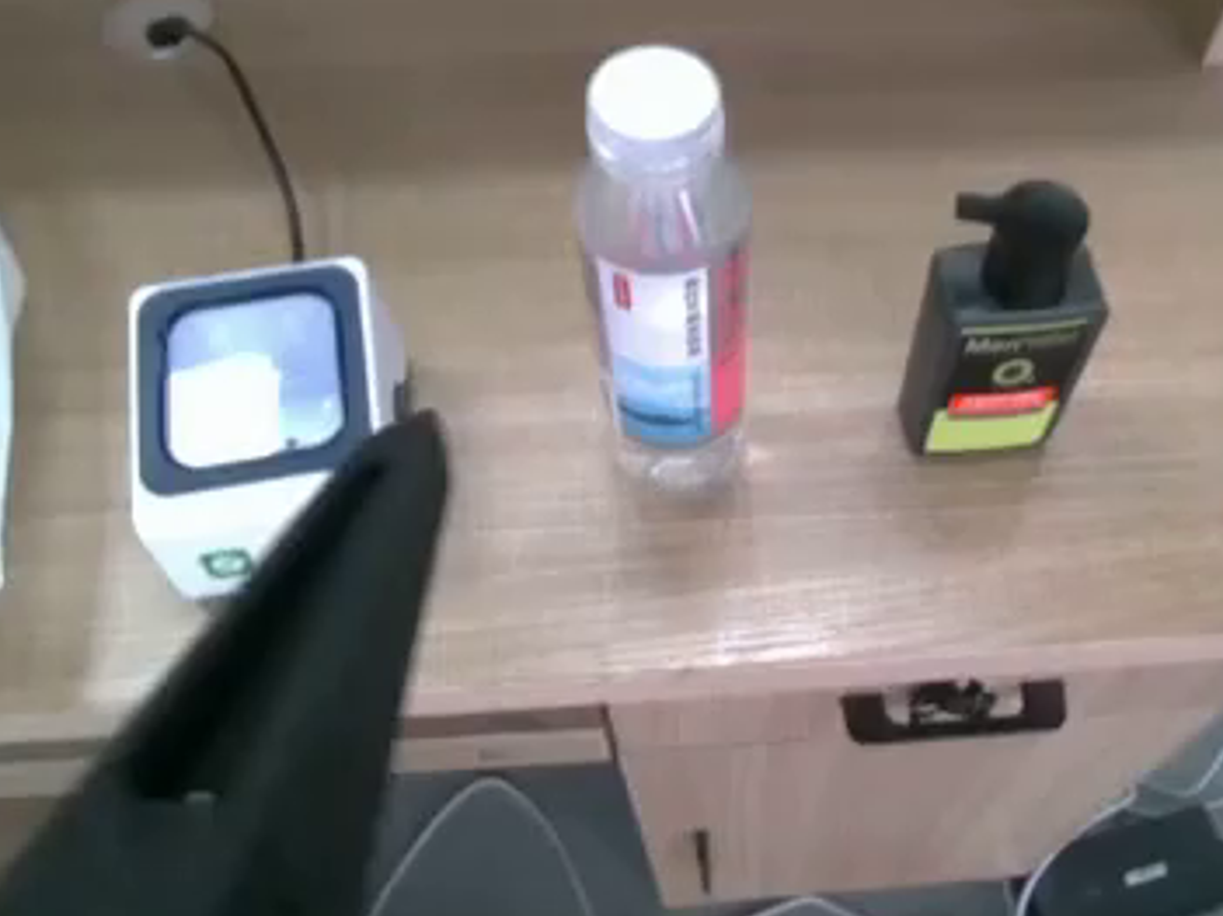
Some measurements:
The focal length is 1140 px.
[request] What's the minimum gripper opening that fits around the bottle near <663, 210>?
A) 7 inches
B) 4 inches
C) 1 inch
D) 2 inches
[reply] D) 2 inches
